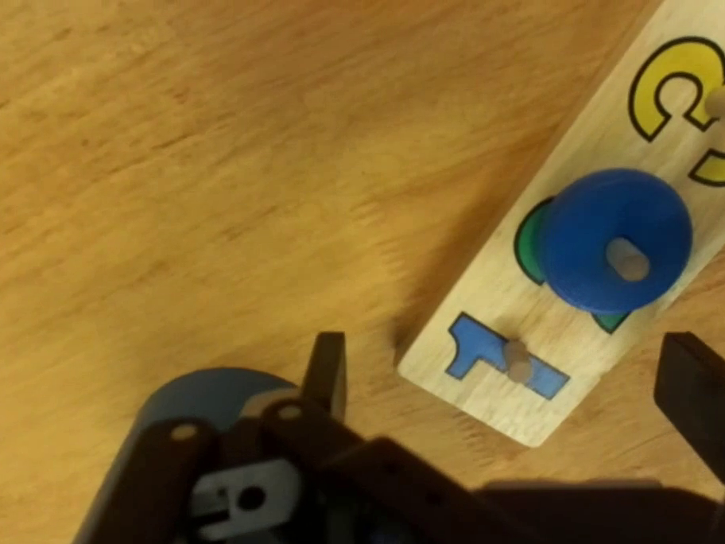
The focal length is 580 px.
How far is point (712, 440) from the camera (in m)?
0.14
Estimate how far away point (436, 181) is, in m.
0.16
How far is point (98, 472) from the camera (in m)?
0.21
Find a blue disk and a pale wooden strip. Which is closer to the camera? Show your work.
Blue disk: at (584, 239), depth ≈ 14.3 cm
Pale wooden strip: at (556, 326), depth ≈ 16.9 cm
Comparison: 14.3 < 16.9
Closer: blue disk
